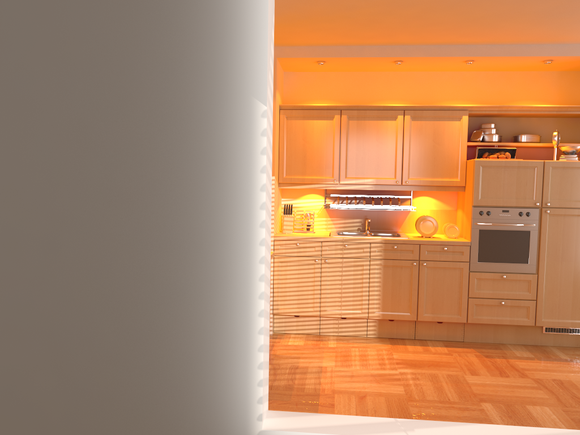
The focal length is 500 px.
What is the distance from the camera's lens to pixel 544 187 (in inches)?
175

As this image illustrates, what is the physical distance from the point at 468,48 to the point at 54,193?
4.15 m

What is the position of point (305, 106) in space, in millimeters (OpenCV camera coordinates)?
(151, -1075, 4877)

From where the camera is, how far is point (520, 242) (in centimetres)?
451

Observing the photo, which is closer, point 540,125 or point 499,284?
point 499,284

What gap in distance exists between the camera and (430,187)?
485cm

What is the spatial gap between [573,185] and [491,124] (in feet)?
3.03

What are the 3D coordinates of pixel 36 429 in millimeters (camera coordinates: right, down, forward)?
(-618, 517, 1225)

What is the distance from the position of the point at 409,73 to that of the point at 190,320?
4.50 metres

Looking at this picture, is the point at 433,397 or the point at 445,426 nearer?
the point at 445,426

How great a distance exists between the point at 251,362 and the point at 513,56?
167 inches

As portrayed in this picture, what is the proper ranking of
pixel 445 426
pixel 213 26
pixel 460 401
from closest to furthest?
1. pixel 213 26
2. pixel 445 426
3. pixel 460 401

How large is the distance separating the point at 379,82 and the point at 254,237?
171 inches

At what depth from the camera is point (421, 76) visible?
507 centimetres

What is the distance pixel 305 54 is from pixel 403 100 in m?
1.18

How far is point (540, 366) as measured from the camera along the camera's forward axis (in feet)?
13.5

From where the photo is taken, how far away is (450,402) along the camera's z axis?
11.2 feet

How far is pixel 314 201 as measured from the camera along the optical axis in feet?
17.3

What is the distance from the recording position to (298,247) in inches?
186

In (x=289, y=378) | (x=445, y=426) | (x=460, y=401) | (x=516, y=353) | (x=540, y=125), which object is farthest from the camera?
(x=540, y=125)

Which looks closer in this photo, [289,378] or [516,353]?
[289,378]

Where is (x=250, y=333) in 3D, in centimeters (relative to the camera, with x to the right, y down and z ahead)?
(-9, 27, 115)

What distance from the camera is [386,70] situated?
5049 mm
